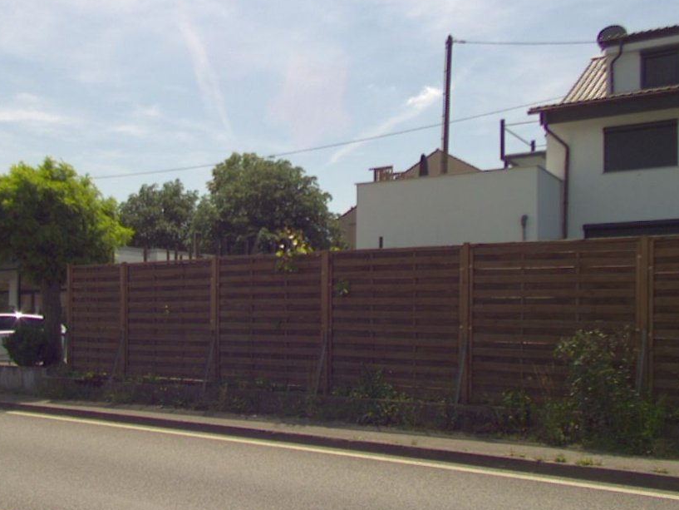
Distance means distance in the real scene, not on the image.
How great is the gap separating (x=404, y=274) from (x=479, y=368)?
1.41 meters

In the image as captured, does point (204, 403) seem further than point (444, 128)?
No

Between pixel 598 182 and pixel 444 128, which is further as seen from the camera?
pixel 444 128

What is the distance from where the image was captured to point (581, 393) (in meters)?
9.00

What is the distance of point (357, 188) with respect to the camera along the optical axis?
78.7 feet

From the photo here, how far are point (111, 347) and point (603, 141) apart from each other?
15547 millimetres

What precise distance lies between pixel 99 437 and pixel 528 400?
495 centimetres

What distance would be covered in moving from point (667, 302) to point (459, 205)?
1367 centimetres

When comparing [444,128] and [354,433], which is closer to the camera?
[354,433]

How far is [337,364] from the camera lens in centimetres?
1083

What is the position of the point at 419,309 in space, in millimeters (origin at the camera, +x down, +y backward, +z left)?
(649, -10376, -930)

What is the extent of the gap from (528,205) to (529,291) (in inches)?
492

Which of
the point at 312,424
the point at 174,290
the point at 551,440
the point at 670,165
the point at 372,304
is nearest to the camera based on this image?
the point at 551,440

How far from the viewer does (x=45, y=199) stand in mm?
14299

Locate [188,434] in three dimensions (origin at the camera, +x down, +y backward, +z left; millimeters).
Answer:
(2114, -9838, 1830)

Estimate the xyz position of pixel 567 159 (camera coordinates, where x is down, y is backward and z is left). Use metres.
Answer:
(-2.48, -23.96, -5.97)

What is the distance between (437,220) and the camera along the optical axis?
75.0ft

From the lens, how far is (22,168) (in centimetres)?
1501

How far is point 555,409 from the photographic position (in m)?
9.10

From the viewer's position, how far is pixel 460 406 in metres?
9.73

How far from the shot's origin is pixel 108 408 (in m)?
11.6

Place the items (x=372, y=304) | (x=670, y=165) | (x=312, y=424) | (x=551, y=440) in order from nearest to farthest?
1. (x=551, y=440)
2. (x=312, y=424)
3. (x=372, y=304)
4. (x=670, y=165)

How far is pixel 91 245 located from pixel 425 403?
25.6ft
